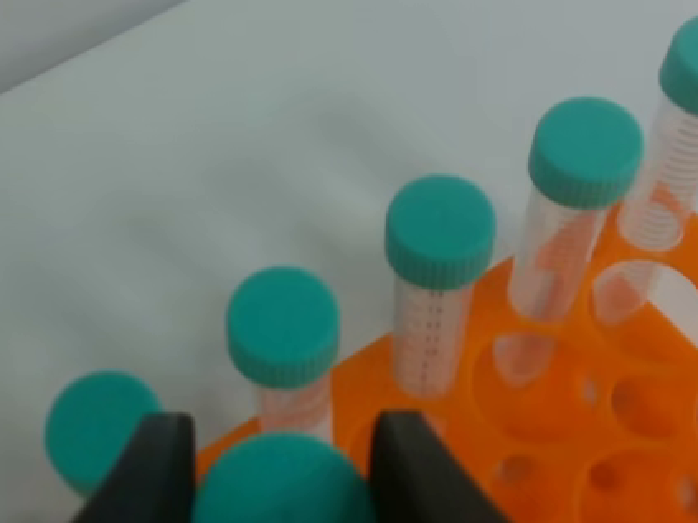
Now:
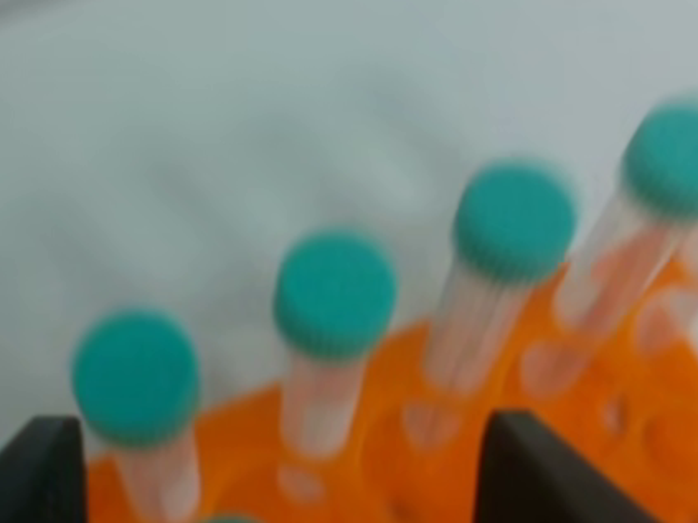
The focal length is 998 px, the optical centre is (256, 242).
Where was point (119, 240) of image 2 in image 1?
[97, 295]
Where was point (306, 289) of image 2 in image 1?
[253, 326]
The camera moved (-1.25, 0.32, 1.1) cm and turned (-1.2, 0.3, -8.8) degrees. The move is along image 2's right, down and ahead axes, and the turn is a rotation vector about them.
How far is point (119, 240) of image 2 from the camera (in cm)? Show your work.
Same point in image 1: (97, 295)
Lens distortion: small
Without the rotation = (97, 295) rotated by (1.2, -0.3, 8.8) degrees = (87, 249)
Parallax in x = 87 − 119 = -32 px
Pixels from centre = 87 − 256 = -169 px
Depth = (focal length × move right − pixels from centre × move ahead) ÷ parallax = (998 × (-1.25) − (-169) × 1.1) ÷ (-32) = (-1247.5 − (-185.9)) ÷ (-32) = -1061.6 ÷ (-32) = 33.2 cm
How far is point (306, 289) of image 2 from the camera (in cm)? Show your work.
Same point in image 1: (253, 326)
Lens distortion: small
Without the rotation = (253, 326) rotated by (1.2, -0.3, 8.8) degrees = (237, 303)
Parallax in x = 237 − 306 = -69 px
Pixels from centre = 237 − 256 = -19 px
Depth = (focal length × move right − pixels from centre × move ahead) ÷ parallax = (998 × (-1.25) − (-19) × 1.1) ÷ (-69) = (-1247.5 − (-20.9)) ÷ (-69) = -1226.6 ÷ (-69) = 17.8 cm
